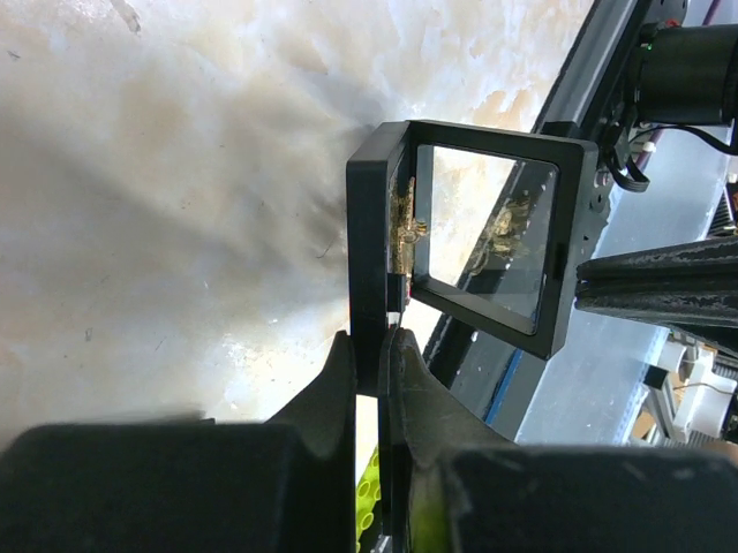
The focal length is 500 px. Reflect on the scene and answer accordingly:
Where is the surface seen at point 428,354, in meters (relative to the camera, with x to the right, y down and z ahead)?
(0.032, 0.042, 0.270)

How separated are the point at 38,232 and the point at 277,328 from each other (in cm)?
7.9

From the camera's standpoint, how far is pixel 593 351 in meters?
0.461

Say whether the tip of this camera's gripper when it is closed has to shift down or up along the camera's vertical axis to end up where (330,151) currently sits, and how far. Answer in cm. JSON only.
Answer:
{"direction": "up", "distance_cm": 6.2}

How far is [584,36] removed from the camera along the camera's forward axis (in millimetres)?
300

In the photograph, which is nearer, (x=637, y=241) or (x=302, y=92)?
(x=302, y=92)

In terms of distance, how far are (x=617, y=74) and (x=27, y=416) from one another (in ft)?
1.183

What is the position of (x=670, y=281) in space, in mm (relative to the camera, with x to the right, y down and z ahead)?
(75, 1, 122)

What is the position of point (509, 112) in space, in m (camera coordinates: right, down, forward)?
(0.071, -0.084, 0.252)

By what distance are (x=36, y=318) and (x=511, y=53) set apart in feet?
0.737

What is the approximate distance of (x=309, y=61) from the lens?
155mm

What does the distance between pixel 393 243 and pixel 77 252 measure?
0.079 meters

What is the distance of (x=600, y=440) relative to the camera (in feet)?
0.108

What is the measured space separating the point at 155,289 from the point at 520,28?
209 mm

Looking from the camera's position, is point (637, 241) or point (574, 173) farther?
point (637, 241)

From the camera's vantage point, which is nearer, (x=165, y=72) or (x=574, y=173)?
(x=165, y=72)

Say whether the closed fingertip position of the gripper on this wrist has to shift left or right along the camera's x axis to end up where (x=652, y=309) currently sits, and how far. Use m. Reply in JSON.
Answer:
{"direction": "right", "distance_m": 0.069}

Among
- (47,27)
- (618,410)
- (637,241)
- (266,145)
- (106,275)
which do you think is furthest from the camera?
(618,410)

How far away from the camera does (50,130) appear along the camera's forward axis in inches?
4.30

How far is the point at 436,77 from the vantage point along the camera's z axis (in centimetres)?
20.2

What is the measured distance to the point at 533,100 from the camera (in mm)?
267

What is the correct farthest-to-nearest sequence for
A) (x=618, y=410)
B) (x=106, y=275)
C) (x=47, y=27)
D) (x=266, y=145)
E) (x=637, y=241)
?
(x=618, y=410) → (x=637, y=241) → (x=266, y=145) → (x=106, y=275) → (x=47, y=27)

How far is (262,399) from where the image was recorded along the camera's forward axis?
0.177 meters

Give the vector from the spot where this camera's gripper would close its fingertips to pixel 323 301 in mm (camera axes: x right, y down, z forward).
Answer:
(-20, -10, 38)

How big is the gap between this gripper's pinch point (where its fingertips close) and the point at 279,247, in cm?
4.6

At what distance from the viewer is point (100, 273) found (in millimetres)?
125

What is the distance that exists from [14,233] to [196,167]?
46 millimetres
